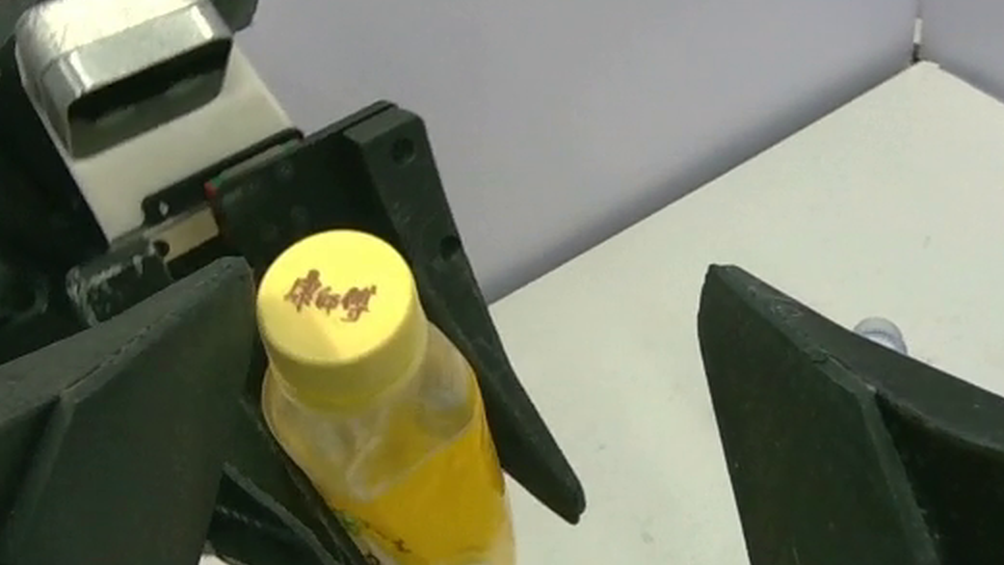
Would a ruler show the yellow cap as wider than 1 cm? True or false?

True

I want to know how far the yellow cap is from the camera.

Approximately 15.1 cm

Please tell me the depth of the yellow juice bottle as seen from the camera.

Approximately 16.1 cm

